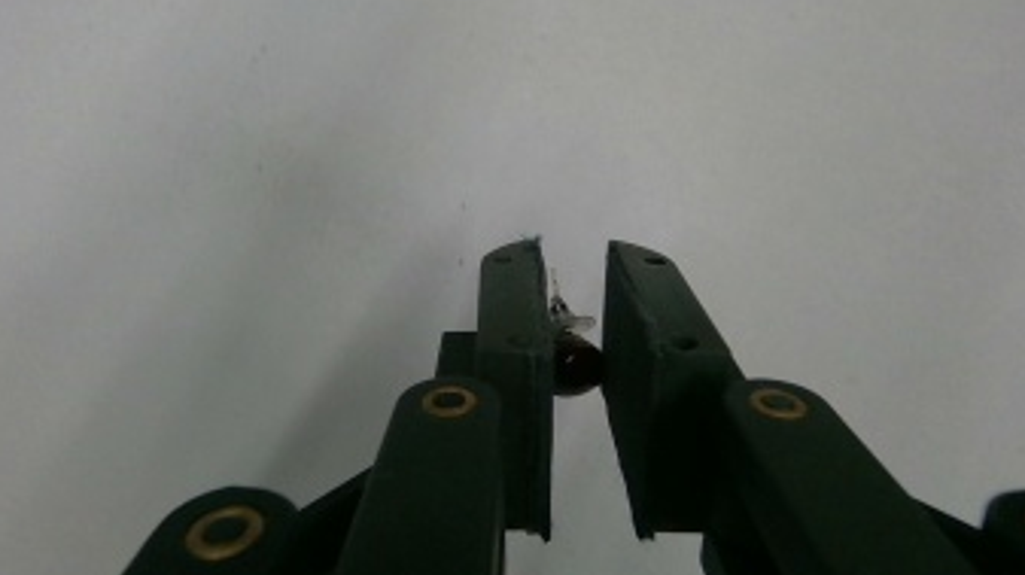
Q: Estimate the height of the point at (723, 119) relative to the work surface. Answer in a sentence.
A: Relative to the work surface, the height of the point at (723, 119) is 0.000 m.
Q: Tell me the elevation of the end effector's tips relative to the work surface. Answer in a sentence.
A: The fingertips are 0.036 m off the work surface.
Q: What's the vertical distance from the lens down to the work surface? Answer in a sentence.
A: The lens's height over the work surface is 0.147 m.
